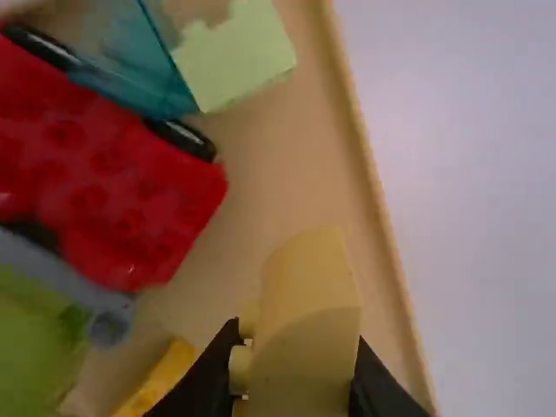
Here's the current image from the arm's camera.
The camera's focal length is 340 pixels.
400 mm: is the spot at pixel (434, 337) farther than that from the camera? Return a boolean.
false
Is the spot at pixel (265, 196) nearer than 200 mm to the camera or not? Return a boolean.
true
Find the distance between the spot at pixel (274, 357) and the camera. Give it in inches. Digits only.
2.5
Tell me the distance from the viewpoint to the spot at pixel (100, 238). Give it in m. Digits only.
0.114
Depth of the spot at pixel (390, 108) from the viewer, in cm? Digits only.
13.5
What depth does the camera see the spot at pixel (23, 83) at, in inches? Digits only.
3.9
